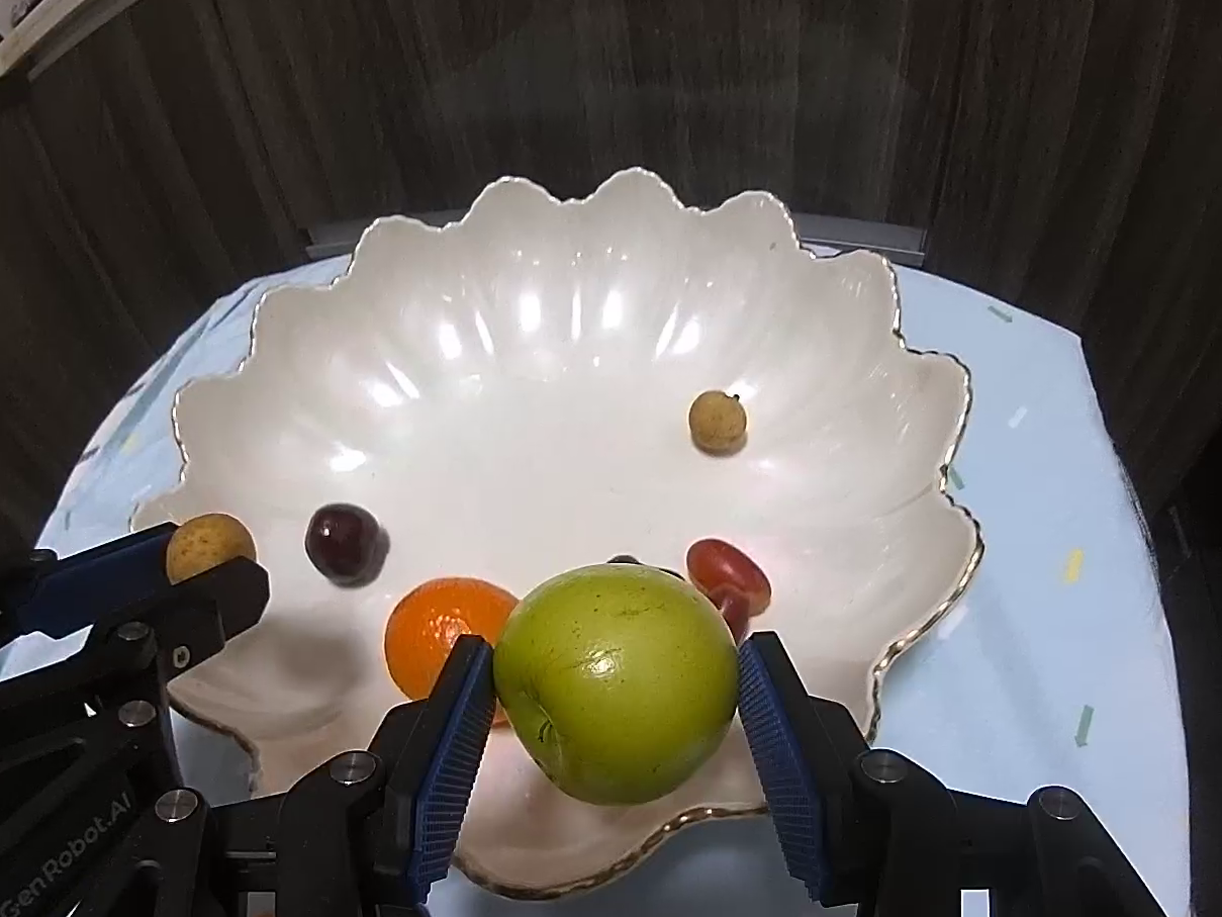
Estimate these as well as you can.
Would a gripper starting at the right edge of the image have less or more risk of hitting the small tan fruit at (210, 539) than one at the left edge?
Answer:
less
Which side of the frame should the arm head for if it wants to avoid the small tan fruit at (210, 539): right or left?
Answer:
right
